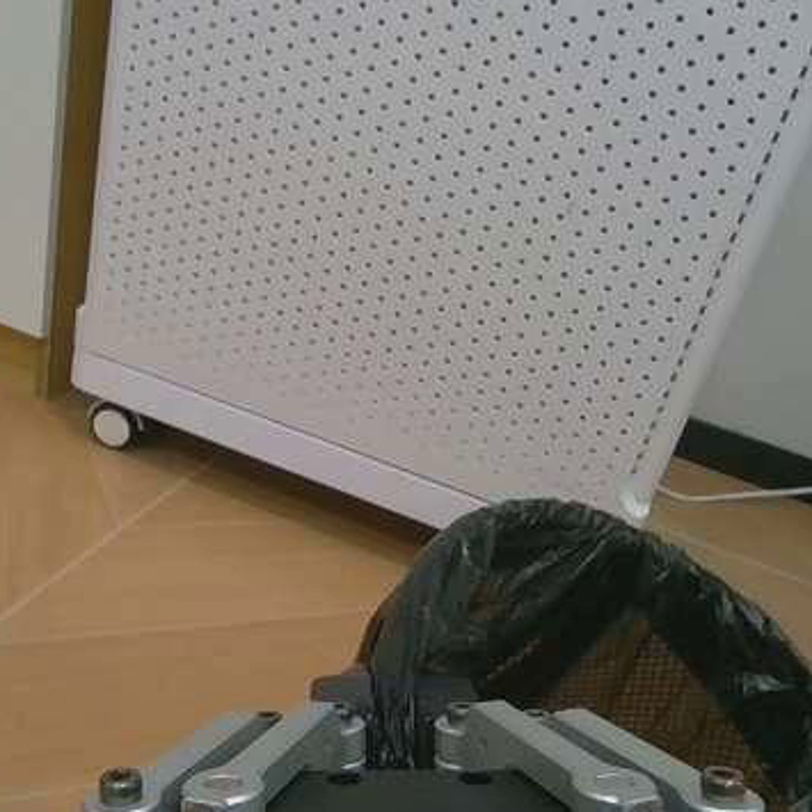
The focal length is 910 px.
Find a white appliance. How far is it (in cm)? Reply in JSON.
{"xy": [440, 186], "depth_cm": 68.8}
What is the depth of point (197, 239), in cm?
78.0
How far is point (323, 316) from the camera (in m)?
0.77
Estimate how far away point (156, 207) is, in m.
0.78
